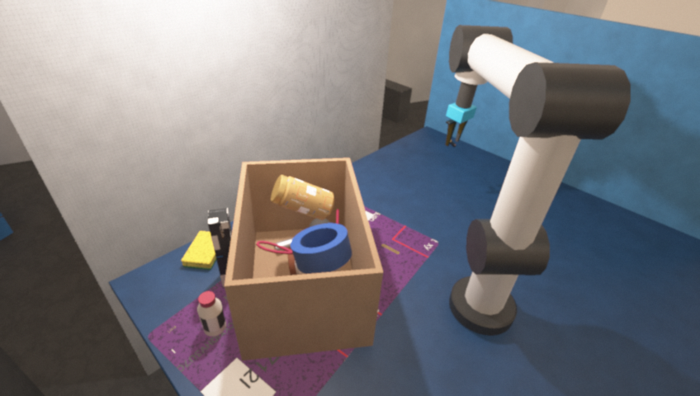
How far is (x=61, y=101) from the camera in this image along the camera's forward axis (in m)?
0.869

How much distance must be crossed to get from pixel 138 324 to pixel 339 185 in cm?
54.4

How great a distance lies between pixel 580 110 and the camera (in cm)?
50.8

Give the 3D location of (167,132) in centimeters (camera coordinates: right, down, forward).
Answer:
(-52.7, -19.0, 108.4)

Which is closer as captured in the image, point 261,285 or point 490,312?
point 261,285

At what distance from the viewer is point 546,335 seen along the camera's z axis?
804 mm

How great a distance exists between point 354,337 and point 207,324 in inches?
11.52

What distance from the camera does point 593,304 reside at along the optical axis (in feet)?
2.873

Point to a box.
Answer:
(220, 238)

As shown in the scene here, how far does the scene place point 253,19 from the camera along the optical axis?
3.661ft

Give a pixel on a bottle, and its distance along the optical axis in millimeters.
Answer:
[211, 314], 729 millimeters

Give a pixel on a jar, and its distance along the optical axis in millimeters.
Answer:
(302,197), 818 millimeters

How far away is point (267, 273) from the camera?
35.58 inches

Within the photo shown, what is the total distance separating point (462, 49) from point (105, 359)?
1725mm

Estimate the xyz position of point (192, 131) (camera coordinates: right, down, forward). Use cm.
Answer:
(-47.8, -20.2, 113.8)

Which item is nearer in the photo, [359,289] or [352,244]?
[359,289]

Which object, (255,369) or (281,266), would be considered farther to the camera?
(281,266)

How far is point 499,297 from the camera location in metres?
0.764

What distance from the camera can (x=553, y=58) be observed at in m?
1.164

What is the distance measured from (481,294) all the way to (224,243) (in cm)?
54.9
